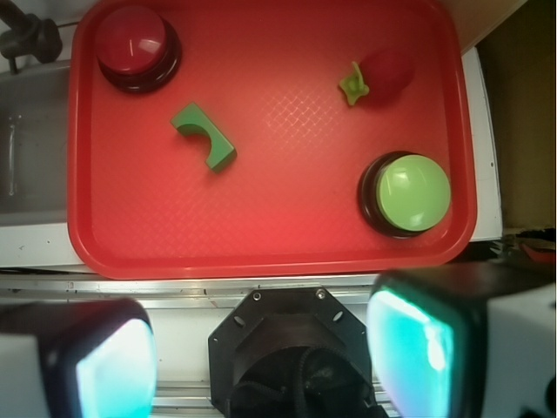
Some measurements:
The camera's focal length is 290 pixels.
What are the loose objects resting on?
A red tray
Distance from the point at (x=375, y=145) to the fruit near (x=383, y=73)? Give it in centimetres. Answer in a sentence.
The distance separating the fruit near (x=383, y=73) and the point at (x=375, y=145) is roughly 7.1 cm.
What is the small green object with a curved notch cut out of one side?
An arch-shaped toy block
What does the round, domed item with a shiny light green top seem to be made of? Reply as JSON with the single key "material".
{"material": "plastic"}
Camera distance of the fruit near (x=383, y=73)? Give it in centimetres. Answer in a sentence.
The z-distance from the camera to the fruit near (x=383, y=73) is 27.3 cm.
